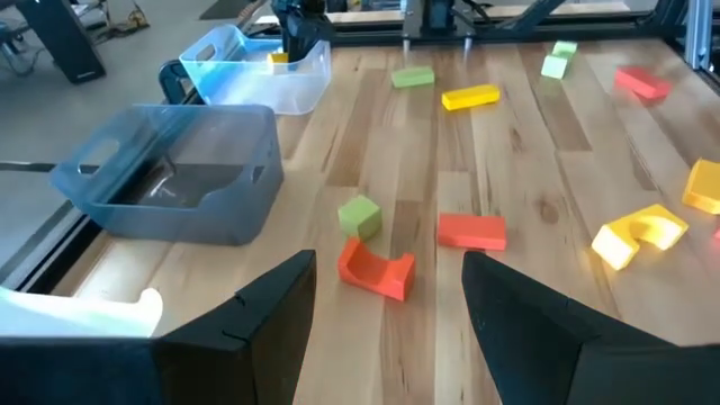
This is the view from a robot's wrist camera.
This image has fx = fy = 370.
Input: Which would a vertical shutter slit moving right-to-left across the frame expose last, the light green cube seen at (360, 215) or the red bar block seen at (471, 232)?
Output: the light green cube
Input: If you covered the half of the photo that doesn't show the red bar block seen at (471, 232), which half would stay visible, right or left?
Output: right
